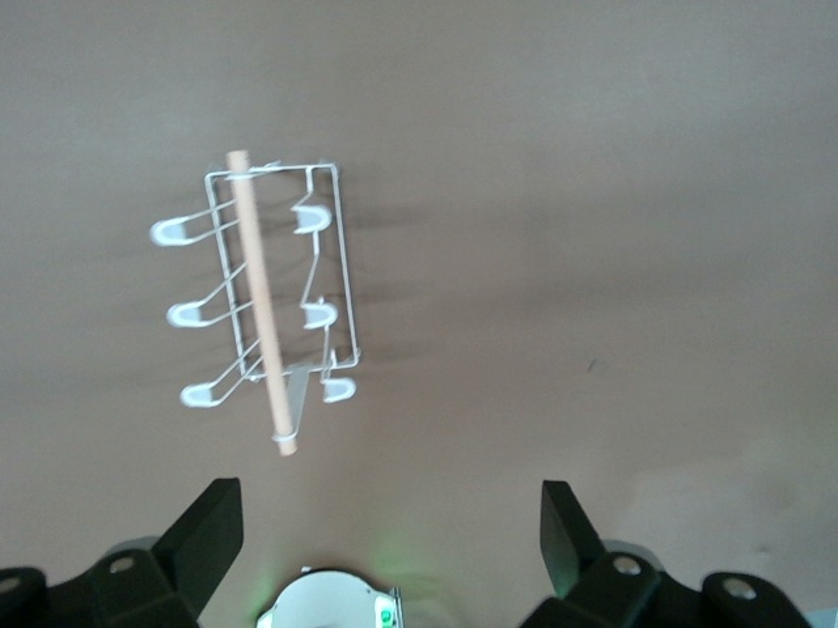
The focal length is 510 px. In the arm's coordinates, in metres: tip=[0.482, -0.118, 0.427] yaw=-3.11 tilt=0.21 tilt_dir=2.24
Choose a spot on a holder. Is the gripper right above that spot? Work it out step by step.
Holder: at (262, 314)
Where the gripper would land: (364, 279)
Gap right in the picture ≈ -0.083 m
Gap up in the picture ≈ 0.007 m, after correcting for the viewing angle (in raw pixels, the point is below the landing spot)
Picture right, in the arm's axes = (cos(yaw), sin(yaw)) = (cos(-3.11), sin(-3.11)) = (-1.000, -0.032)
Picture up, in the arm's axes = (-sin(yaw), cos(yaw)) = (0.032, -1.000)
Move = gap right · picture right + gap up · picture up = -0.083 · (-1.000, -0.032) + 0.007 · (0.032, -1.000) = (0.083, -0.004) m
Goal = tip + move = (0.482, -0.118) + (0.083, -0.004) = (0.565, -0.122) m
Length of the move = √(0.083² + (-0.004)²) = 0.083 m
Lined up (within 0.02 m)? 0.083 ≥ 0.02, so no
